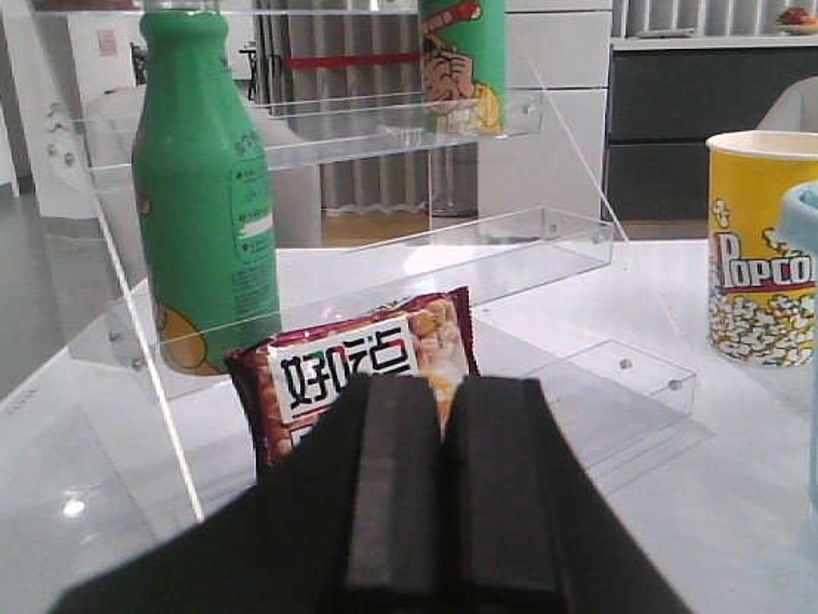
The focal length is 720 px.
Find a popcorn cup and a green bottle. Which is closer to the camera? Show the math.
Popcorn cup: at (759, 277), depth ≈ 57.0 cm
Green bottle: at (200, 166), depth ≈ 34.9 cm
Comparison: 34.9 < 57.0
Answer: green bottle
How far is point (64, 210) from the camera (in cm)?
46.7
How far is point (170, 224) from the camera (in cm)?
35.7
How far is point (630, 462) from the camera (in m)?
0.474
